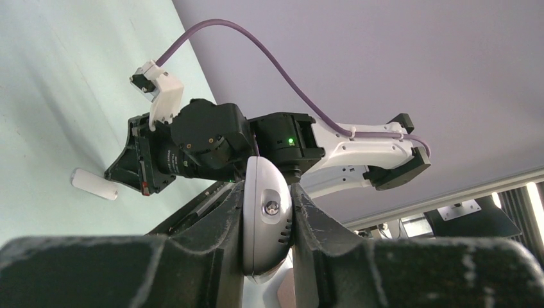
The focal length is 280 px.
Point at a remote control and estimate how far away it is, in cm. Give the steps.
Pixel: (266, 219)
Endpoints: (267, 159), (267, 275)
Span in the image = 275 - 159 = 116 px
Real span: about 4.4 cm
Distance from the camera = focal length * real span / span in the image = 280 * 4.4 / 116 = 10.6 cm
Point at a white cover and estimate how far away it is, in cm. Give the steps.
Pixel: (93, 183)
Endpoints: (72, 175), (118, 193)
Span in the image = sqrt((118 - 72)^2 + (193 - 175)^2) = 49 px
Real span: about 6.5 cm
Distance from the camera = focal length * real span / span in the image = 280 * 6.5 / 49 = 37.1 cm
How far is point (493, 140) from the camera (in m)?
0.74
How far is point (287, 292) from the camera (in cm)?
76.9
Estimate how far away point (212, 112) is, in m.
0.27
